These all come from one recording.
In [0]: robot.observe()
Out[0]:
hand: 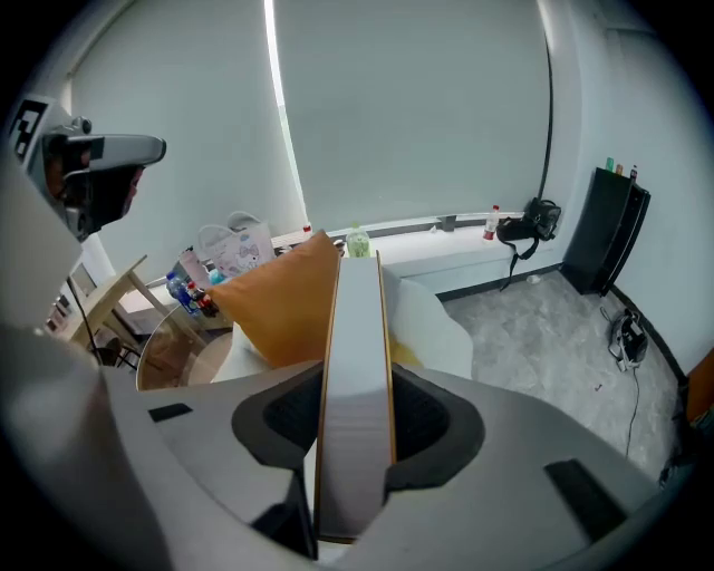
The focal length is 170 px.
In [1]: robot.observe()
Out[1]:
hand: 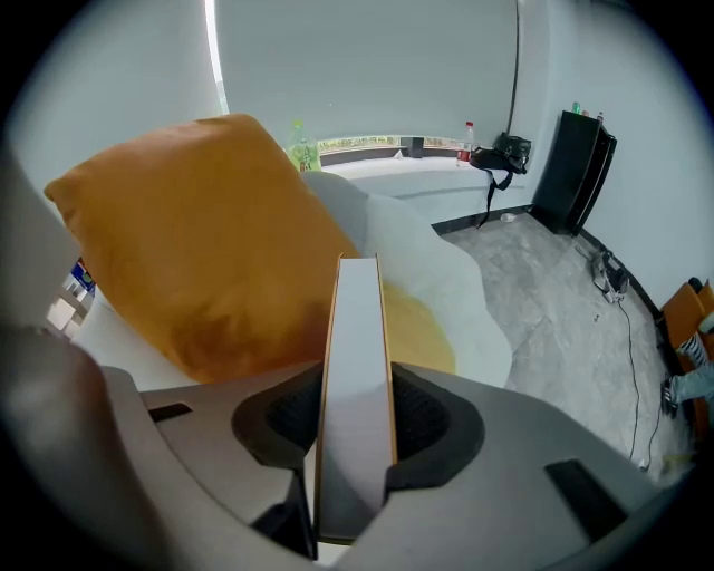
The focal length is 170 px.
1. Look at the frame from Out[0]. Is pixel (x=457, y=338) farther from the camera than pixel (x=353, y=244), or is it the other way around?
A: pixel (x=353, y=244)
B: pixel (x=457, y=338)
A
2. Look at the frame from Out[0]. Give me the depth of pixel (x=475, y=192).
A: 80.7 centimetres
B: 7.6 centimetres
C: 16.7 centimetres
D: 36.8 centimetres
A
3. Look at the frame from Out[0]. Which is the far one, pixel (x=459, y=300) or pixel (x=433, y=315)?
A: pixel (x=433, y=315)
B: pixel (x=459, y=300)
B
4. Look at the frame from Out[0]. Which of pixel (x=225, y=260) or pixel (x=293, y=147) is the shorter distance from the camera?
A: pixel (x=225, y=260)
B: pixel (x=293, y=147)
B
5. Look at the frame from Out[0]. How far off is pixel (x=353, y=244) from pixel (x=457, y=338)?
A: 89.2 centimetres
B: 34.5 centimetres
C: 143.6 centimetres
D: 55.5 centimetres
D
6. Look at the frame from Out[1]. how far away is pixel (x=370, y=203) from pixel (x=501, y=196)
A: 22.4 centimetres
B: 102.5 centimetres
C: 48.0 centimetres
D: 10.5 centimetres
B
